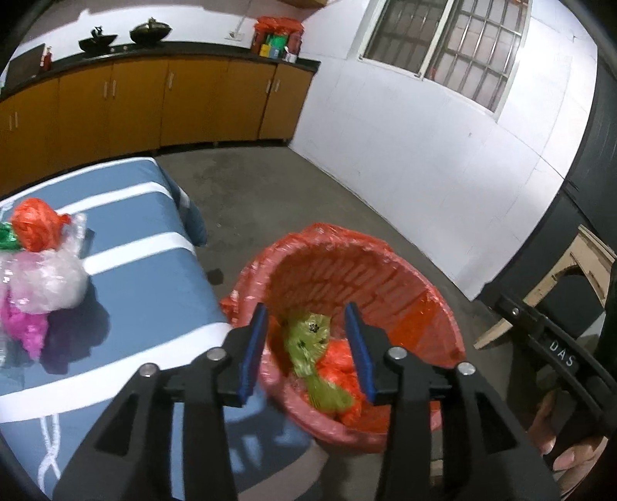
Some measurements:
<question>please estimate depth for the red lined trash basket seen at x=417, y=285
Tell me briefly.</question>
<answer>Its depth is about 13.2 in.</answer>
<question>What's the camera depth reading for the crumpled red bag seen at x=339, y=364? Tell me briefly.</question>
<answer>Close to 14.3 in.</answer>
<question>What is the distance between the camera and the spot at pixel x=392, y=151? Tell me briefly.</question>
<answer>53.3 in.</answer>
